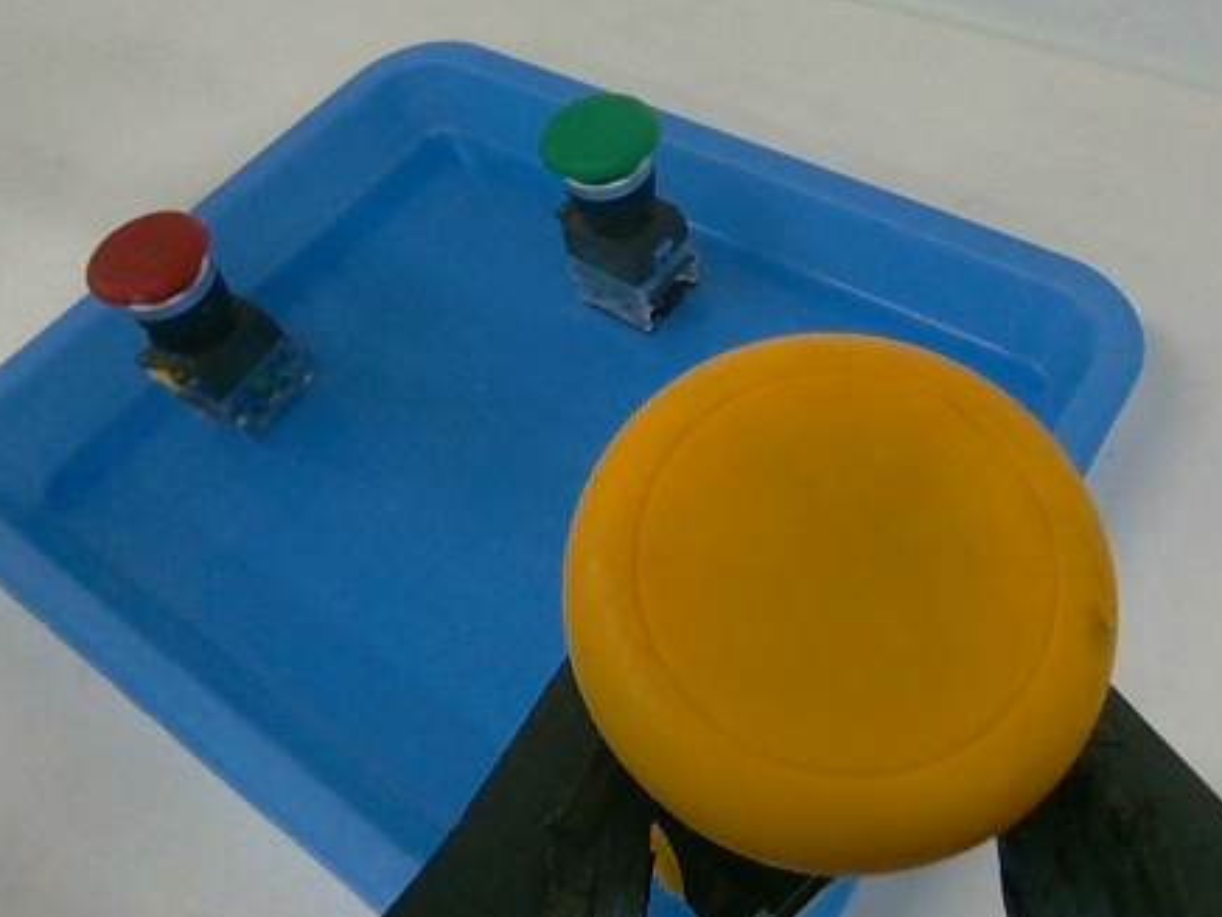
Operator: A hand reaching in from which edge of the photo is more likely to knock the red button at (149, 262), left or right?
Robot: left
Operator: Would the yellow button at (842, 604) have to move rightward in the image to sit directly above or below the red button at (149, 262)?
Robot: no
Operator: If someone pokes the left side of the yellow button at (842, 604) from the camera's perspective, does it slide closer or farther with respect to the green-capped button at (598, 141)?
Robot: farther
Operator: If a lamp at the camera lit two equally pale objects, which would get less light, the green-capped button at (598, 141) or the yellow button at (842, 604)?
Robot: the green-capped button
